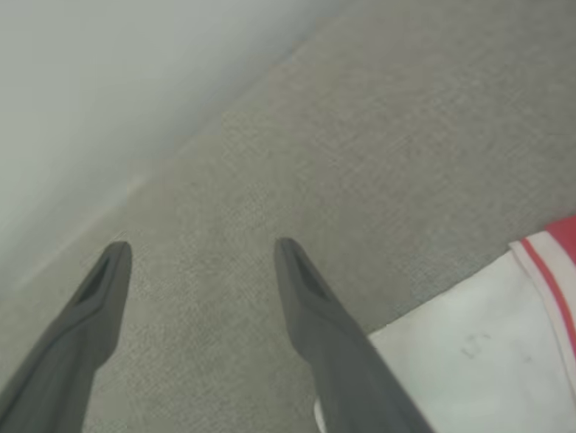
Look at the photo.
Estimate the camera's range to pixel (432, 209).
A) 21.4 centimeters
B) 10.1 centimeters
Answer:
A
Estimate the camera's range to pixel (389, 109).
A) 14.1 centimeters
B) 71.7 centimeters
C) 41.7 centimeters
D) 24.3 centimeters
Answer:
D
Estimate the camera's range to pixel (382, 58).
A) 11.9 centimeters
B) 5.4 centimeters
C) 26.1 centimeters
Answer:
C
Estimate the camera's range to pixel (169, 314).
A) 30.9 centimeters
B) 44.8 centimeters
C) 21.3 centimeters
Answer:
C
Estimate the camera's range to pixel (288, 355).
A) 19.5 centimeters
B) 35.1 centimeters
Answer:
A
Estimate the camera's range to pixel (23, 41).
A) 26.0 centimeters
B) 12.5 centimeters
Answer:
A
